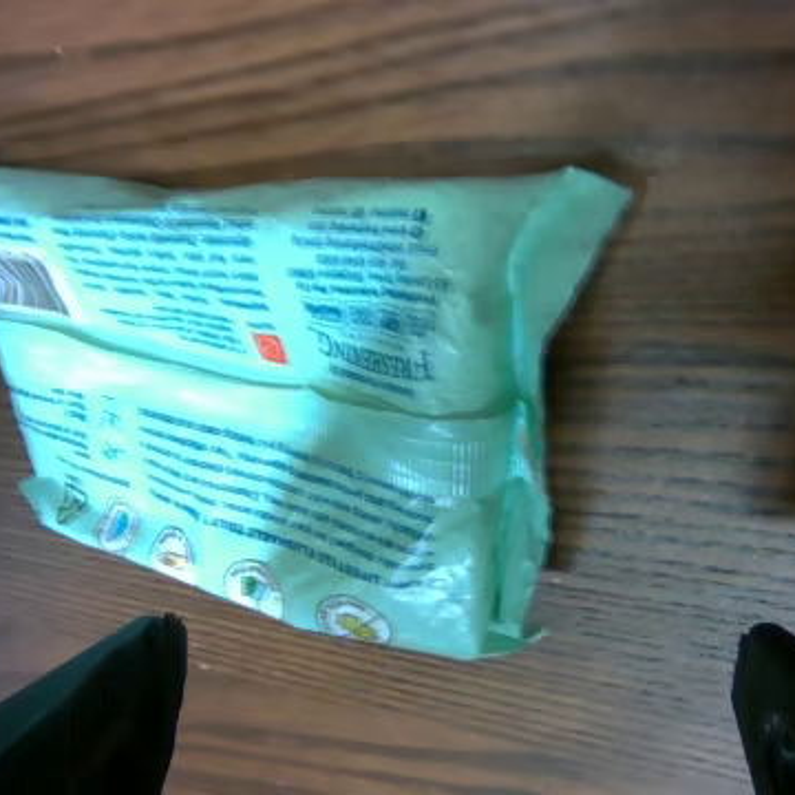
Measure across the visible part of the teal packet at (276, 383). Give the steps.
Actual size ≈ 6.9 cm
Opposite edges: (271, 617), (282, 184)
Size in the image = sqrt((282 - 271)^2 + (617 - 184)^2) = 433 px
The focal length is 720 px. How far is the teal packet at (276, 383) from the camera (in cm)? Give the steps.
Distance = focal length * actual size / size in the image = 720 * 6.9 / 433 = 11.5 cm
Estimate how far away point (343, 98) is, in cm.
10.9
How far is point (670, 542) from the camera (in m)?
0.12
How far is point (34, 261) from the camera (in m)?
0.12
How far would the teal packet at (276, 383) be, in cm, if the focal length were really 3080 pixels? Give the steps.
Distance = focal length * actual size / size in the image = 3080 * 6.9 / 433 = 49.1 cm
